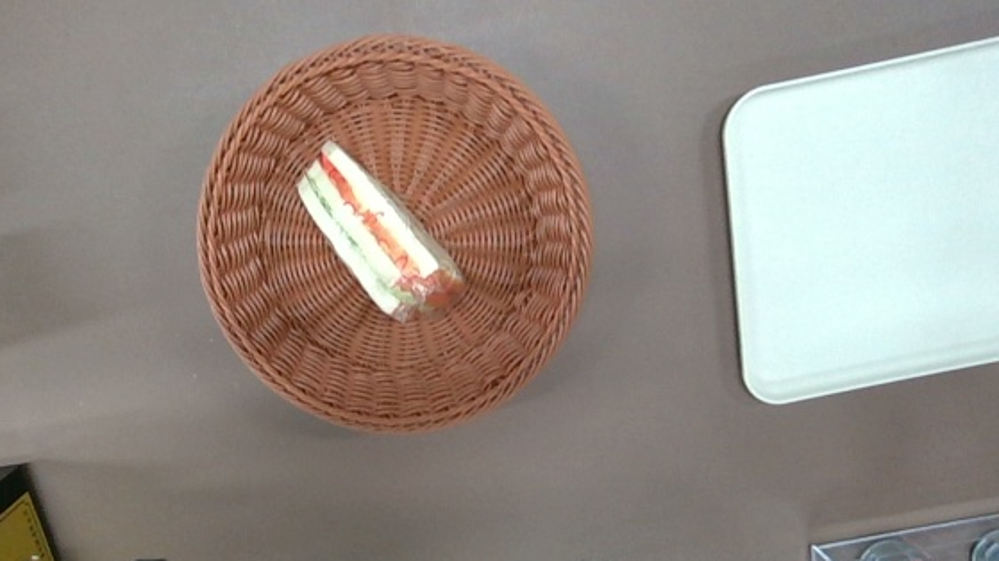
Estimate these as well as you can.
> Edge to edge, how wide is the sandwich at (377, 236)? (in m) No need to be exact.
0.05 m
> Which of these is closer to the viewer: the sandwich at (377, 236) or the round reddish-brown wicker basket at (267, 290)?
the sandwich
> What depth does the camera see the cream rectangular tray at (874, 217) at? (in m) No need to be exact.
0.57 m
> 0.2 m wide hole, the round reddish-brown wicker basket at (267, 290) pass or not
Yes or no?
no
